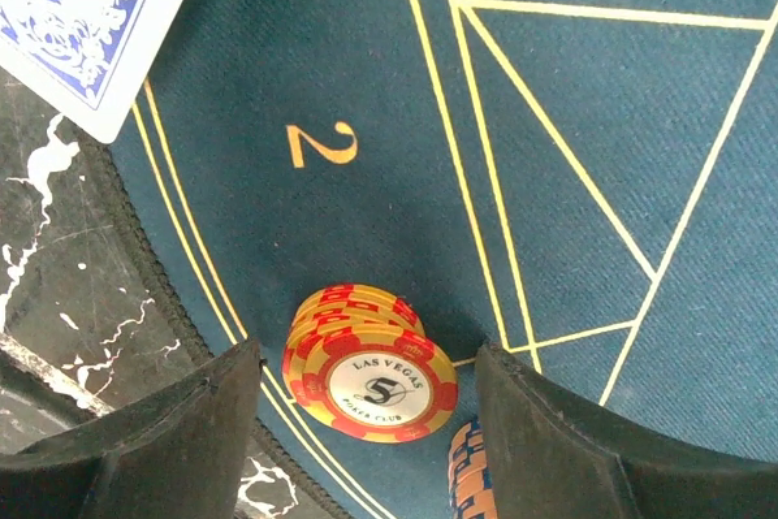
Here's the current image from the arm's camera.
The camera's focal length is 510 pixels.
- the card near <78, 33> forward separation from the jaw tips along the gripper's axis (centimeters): 1.3
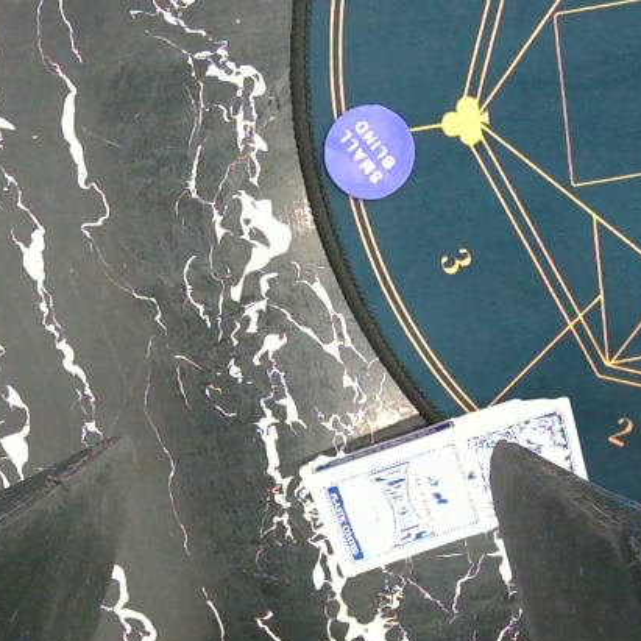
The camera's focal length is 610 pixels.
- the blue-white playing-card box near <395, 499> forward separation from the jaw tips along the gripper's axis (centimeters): 8.7
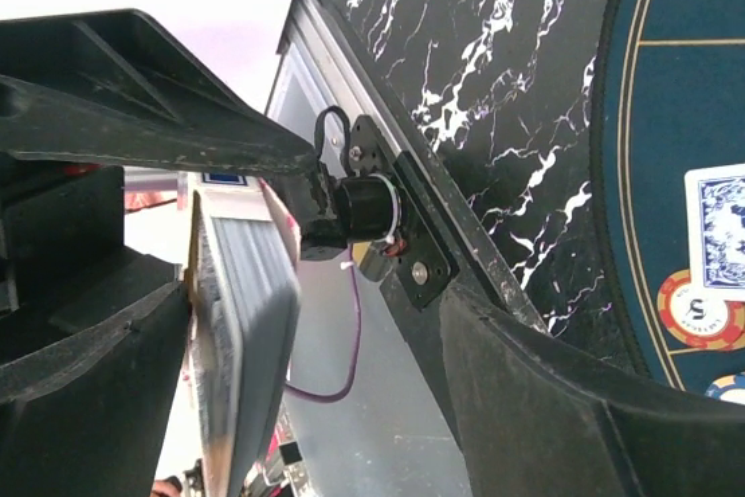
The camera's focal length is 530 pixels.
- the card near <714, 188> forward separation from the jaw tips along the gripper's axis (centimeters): 9.6
